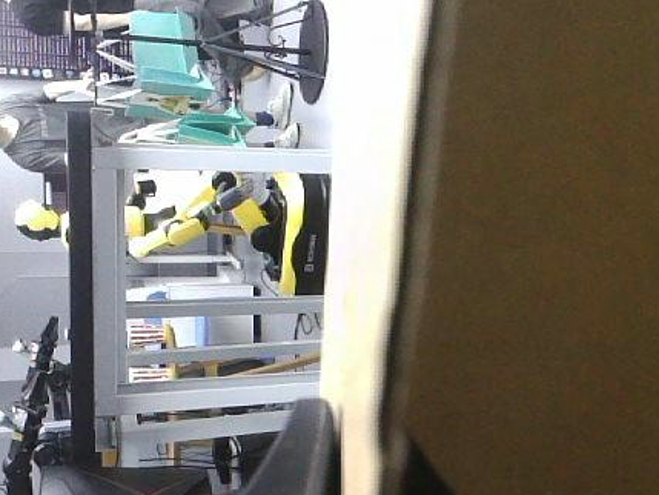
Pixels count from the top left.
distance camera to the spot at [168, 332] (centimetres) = 418
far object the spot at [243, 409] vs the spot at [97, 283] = spot at [243, 409]
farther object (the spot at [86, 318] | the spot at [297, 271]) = spot at [297, 271]
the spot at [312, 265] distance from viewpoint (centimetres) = 341
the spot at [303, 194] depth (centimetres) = 329
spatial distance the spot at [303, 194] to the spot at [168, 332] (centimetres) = 137
